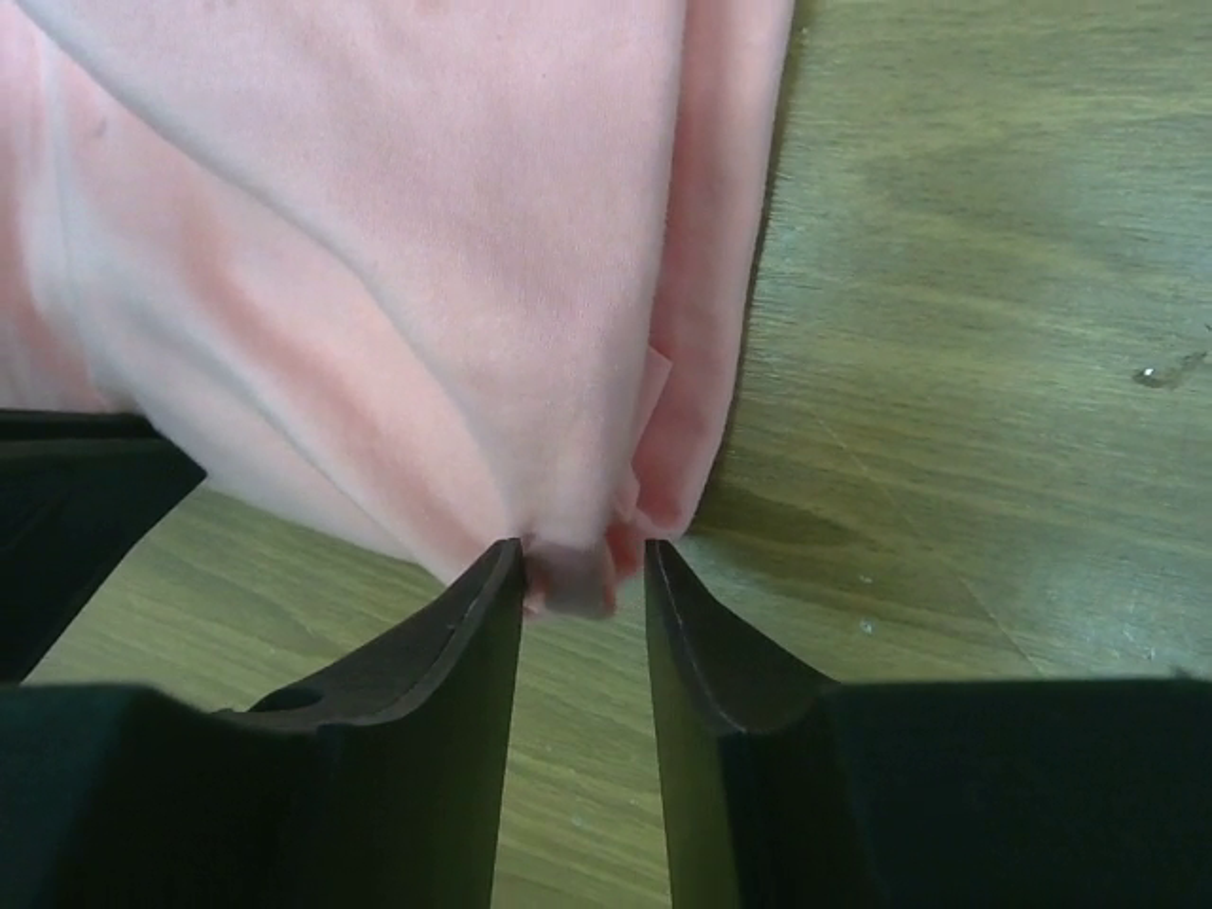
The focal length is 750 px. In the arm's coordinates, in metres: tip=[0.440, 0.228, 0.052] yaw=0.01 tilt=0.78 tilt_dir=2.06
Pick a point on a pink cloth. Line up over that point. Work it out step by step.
Pink cloth: pixel (409, 256)
Going straight down, the gripper lands at: (581, 556)
Error right in the image ~ -0.035 m
Error up in the image ~ 0.059 m
Image right, in the arm's axes = (cos(yaw), sin(yaw)) = (cos(0.01), sin(0.01)) = (1.000, 0.010)
Image up, in the arm's axes = (-sin(yaw), cos(yaw)) = (-0.010, 1.000)
Move = error right * image right + error up * image up = -0.035 * (1.000, 0.010) + 0.059 * (-0.010, 1.000) = (-0.036, 0.059) m
Target = tip + move = (0.440, 0.228) + (-0.036, 0.059) = (0.404, 0.287) m
Distance to move = sqrt((-0.036)**2 + 0.059**2) = 0.069 m
Lined up before the move (within 0.02 m)? 0.069 >= 0.02, so no
